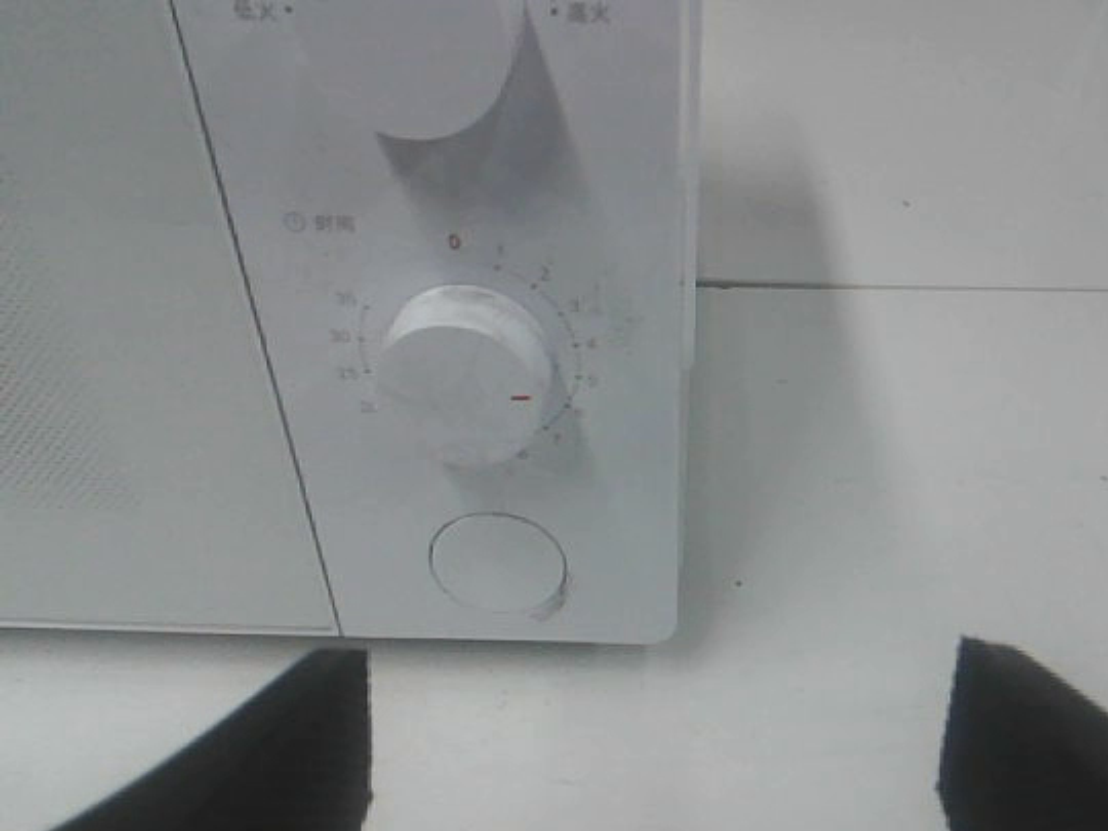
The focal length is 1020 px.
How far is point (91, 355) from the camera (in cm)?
23.8
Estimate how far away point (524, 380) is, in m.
0.22
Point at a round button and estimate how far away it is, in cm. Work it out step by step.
Pixel: (495, 563)
Opposite edges: (432, 557), (567, 569)
Size in pixels = √((567 - 432)² + (569 - 557)²) = 136 px
True size ≈ 3.5 cm
Distance = focal length × true size / size in pixels = 1020 × 3.5 / 136 = 26.2 cm
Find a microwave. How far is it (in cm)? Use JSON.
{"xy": [349, 261], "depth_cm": 21.9}
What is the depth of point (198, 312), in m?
0.23
